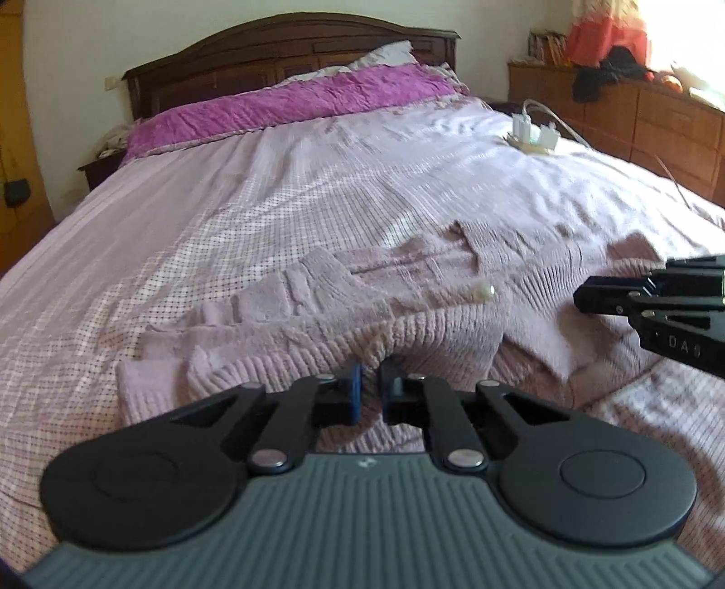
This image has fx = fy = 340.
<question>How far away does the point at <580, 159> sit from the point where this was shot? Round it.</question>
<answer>73 cm</answer>
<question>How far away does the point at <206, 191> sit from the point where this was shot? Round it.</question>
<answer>57 cm</answer>
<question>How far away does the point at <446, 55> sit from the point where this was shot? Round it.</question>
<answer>187 cm</answer>
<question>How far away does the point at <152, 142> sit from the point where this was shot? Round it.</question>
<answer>112 cm</answer>
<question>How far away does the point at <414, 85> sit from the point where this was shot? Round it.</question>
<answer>155 cm</answer>
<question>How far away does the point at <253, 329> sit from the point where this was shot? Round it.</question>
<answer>22 cm</answer>
